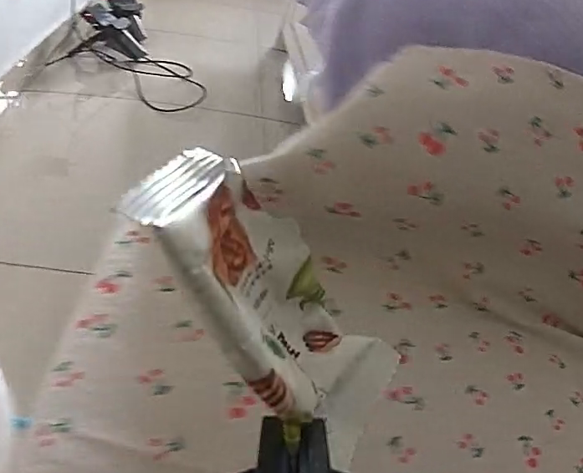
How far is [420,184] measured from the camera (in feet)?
0.863

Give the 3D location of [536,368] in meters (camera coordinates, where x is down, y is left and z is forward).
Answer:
(0.077, -0.150, 0.280)

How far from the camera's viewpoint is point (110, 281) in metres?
0.249

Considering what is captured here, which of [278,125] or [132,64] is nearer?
[278,125]

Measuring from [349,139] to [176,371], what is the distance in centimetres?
14.3

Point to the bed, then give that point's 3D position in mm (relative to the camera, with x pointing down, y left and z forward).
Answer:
(565,316), at (47, -178, 297)

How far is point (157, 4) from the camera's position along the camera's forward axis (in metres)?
1.903

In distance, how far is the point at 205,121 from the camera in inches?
44.69

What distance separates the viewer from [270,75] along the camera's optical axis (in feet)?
4.824

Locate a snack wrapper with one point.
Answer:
(248,291)

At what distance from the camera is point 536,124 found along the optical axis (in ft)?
0.822

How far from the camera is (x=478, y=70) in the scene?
0.849 feet

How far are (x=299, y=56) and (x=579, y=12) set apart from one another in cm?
112.1

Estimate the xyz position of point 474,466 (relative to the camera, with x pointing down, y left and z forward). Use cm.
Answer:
(10.8, -8.8, 21.6)

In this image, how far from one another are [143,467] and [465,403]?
16.4 centimetres

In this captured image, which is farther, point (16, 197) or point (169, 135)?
point (169, 135)

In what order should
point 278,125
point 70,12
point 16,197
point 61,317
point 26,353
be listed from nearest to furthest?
1. point 26,353
2. point 61,317
3. point 16,197
4. point 278,125
5. point 70,12

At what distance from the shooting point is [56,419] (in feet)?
0.600

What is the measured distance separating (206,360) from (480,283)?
0.173 m
